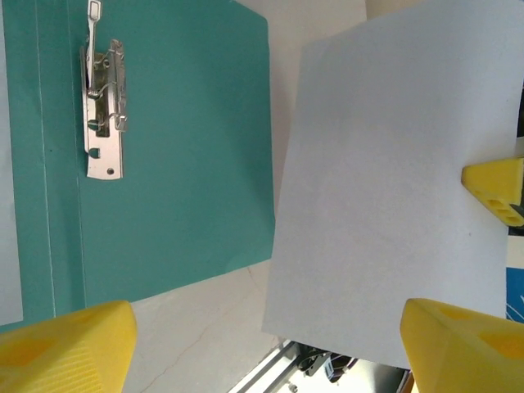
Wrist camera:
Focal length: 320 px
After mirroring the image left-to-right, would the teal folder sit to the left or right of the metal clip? Left.
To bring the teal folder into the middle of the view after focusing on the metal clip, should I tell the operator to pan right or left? Right.
